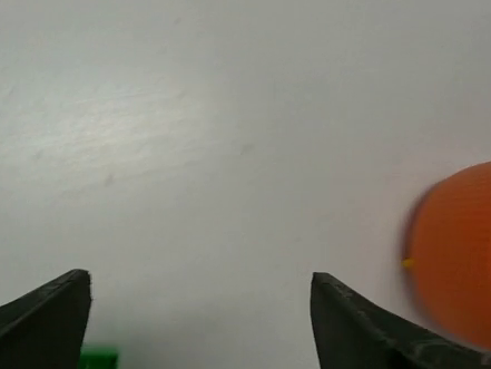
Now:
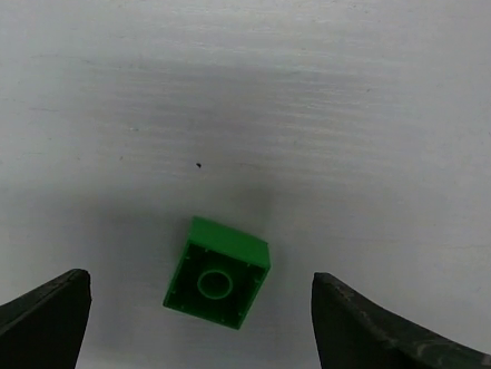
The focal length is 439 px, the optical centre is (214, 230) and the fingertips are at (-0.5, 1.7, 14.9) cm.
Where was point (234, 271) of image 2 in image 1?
[99, 368]
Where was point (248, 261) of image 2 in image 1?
[104, 353]
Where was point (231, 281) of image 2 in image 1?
out of view
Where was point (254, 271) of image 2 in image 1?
[111, 360]
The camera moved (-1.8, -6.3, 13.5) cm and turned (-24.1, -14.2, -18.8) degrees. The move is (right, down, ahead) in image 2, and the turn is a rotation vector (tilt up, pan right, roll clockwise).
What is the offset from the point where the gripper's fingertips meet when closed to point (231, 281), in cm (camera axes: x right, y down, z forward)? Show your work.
In image 1: out of view, so can't triangulate
Depth ≈ 16.2 cm
Right of the camera = (x - centre x) · depth / focal length = (231 - 214) · 16.2 / 439 = 0.6 cm
Down from the camera = (y - centre y) · depth / focal length = (281 - 230) · 16.2 / 439 = 1.9 cm
From the fingertips = (right, down, depth) - fingertips = (0.6, 1.9, 16.2) - (-0.5, 1.7, 14.9) = (1.1, 0.2, 1.3) cm
Is that point where the fingertips would close? maybe
